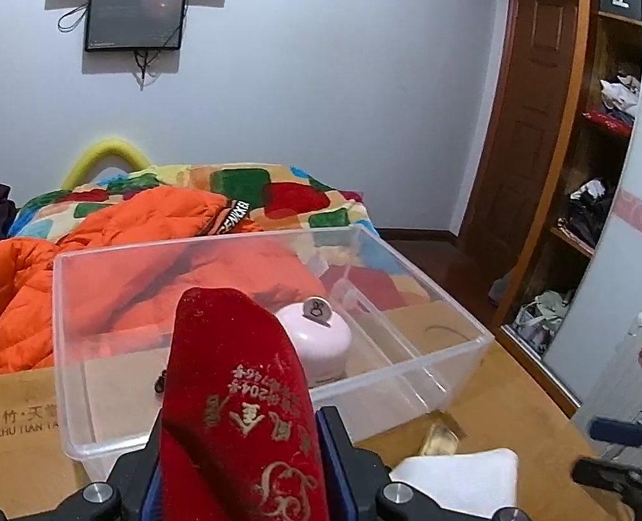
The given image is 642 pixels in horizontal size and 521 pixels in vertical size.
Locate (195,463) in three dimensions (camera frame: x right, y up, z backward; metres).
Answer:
(-0.026, -0.043, -0.073)

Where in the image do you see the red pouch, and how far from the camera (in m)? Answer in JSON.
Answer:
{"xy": [246, 450], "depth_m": 0.072}

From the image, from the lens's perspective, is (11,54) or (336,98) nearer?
(11,54)

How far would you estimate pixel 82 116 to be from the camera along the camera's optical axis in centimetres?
138.9

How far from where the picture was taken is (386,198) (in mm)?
2377

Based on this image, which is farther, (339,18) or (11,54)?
(339,18)

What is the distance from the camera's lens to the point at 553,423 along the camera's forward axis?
1.018 ft

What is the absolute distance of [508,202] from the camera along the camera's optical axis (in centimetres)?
221.8

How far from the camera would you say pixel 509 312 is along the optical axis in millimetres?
1586

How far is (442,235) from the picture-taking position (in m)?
2.699

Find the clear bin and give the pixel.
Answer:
(419, 367)

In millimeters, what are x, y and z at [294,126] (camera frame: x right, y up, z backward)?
(-113, 673, -1889)

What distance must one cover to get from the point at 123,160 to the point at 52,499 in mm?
1693

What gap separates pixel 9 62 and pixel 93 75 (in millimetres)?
391

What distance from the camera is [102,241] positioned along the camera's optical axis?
1.101 feet

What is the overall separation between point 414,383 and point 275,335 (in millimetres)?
154

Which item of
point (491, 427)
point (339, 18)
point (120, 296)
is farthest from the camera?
point (339, 18)

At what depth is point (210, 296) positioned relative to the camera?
3.76 inches

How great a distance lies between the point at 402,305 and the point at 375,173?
6.641 ft
